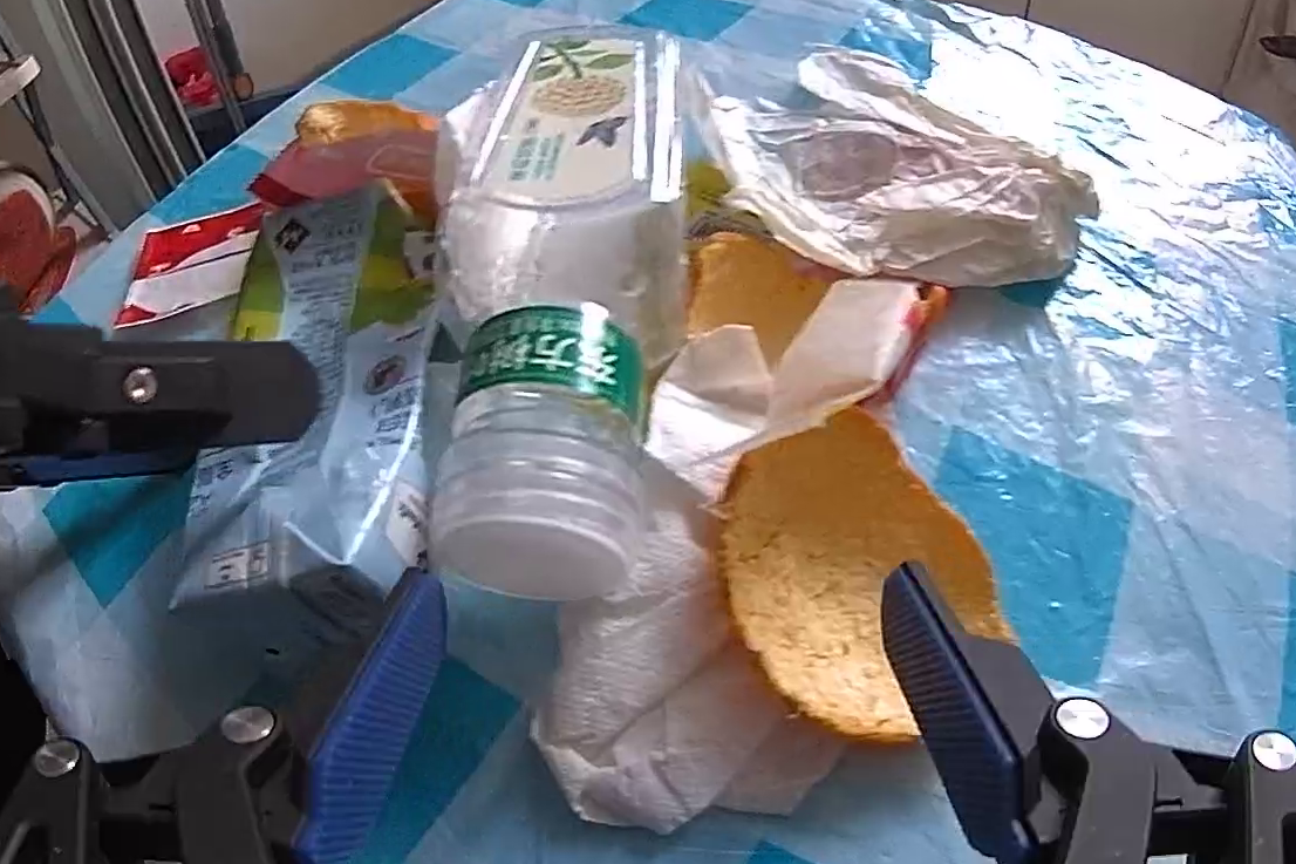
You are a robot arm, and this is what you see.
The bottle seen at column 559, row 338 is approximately 5.0 cm in width.
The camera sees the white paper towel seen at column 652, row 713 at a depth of 12.6 cm.
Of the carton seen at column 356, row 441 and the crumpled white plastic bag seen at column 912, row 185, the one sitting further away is the crumpled white plastic bag.
